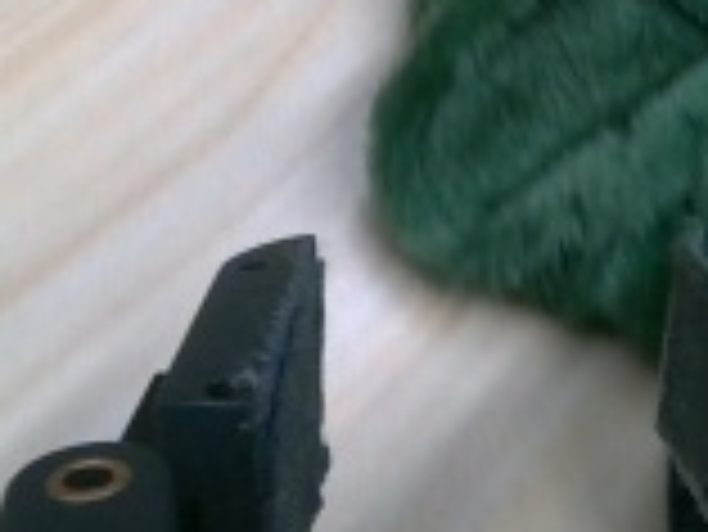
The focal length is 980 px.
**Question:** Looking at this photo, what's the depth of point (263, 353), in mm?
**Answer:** 81 millimetres

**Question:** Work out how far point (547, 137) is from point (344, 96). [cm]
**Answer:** 3.9 centimetres

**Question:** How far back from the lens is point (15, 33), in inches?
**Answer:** 7.2 inches

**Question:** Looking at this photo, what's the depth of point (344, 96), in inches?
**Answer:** 7.1 inches

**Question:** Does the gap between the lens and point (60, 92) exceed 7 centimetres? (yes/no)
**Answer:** yes

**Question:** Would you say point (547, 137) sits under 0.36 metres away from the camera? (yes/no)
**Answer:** yes

